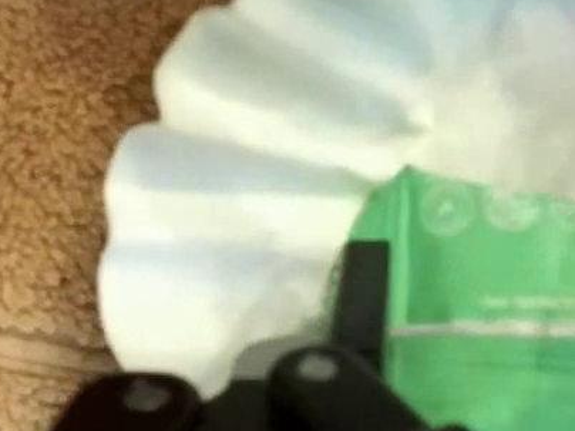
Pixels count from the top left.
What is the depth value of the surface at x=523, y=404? 0.152 m
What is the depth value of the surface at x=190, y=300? 0.162 m
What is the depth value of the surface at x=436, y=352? 0.154 m
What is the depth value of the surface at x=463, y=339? 0.154 m
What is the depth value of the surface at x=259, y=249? 0.165 m
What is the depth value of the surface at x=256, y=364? 0.153 m
